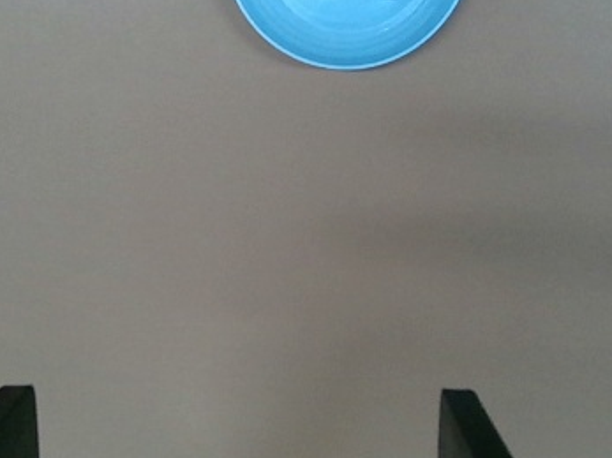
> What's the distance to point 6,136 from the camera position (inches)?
23.2 inches
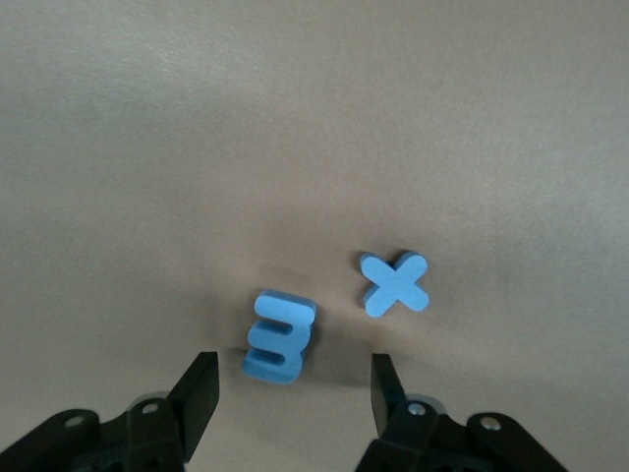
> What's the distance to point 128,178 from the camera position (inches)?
5.7 inches
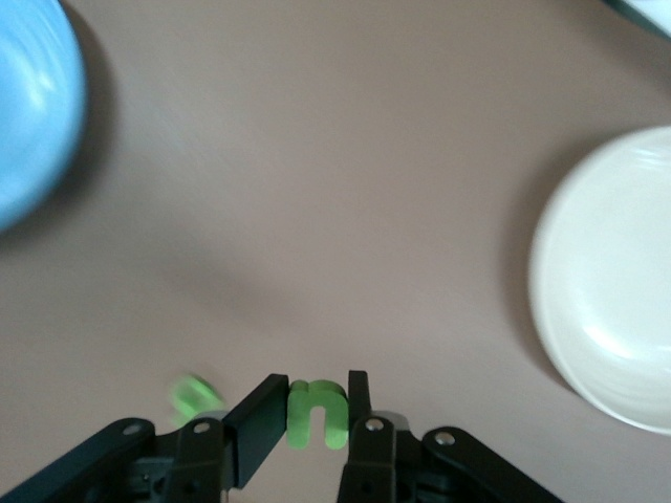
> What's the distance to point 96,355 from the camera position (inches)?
10.5 inches
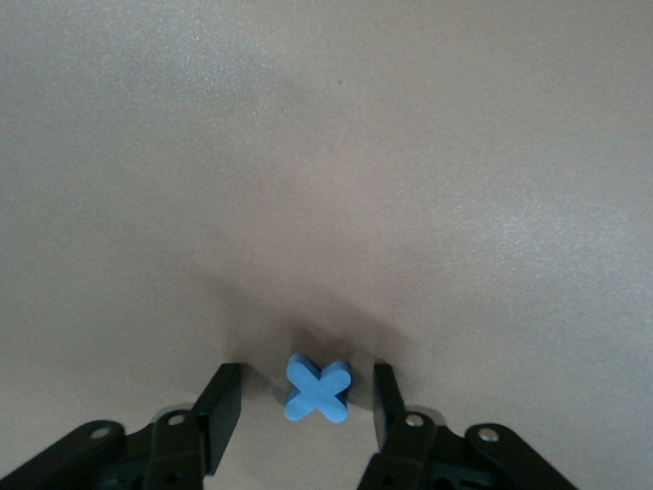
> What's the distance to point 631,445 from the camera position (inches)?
6.0 inches
